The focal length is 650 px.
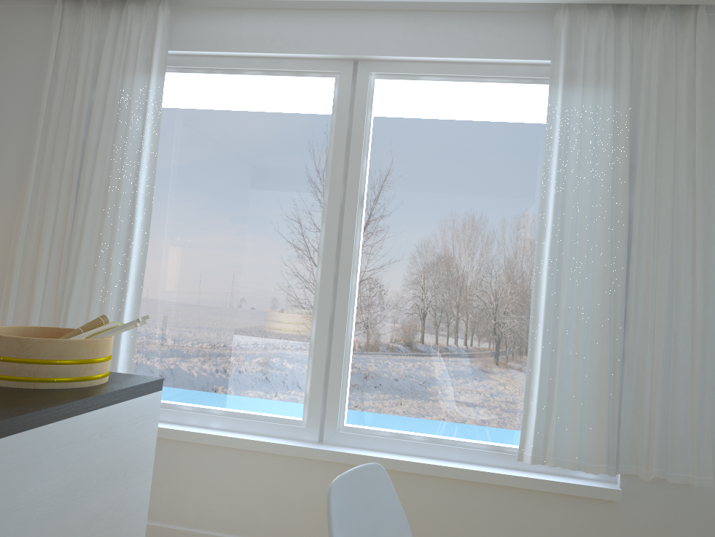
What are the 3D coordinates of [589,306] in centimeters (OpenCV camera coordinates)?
(102, 16, 285)

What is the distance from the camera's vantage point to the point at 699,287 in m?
2.79

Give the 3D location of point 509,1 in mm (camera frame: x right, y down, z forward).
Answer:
(713, -1251, 2955)

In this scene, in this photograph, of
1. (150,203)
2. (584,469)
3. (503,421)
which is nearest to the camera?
(584,469)

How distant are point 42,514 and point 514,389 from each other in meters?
2.09

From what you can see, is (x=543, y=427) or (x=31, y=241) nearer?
(x=543, y=427)

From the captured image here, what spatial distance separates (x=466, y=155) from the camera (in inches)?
124

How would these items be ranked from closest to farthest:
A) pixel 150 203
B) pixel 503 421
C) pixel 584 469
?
pixel 584 469, pixel 503 421, pixel 150 203

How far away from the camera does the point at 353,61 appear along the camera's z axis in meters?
3.24

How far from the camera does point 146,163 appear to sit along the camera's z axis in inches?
130

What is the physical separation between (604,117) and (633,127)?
14 cm

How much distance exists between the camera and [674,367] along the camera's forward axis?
9.20ft

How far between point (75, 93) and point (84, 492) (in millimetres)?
2312

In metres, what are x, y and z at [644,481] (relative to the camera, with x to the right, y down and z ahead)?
(1.25, 0.92, 2.87)

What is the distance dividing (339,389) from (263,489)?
1.93 feet

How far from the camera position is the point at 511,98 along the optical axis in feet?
10.3

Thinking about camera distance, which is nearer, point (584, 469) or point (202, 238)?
point (584, 469)

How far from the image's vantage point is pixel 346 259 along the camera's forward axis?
3204 mm

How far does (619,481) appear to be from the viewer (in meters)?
2.90

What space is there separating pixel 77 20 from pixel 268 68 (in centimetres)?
109

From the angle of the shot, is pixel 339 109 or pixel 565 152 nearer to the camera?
pixel 565 152

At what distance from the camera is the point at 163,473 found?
3.25 metres

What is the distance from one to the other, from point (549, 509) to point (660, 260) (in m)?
1.21
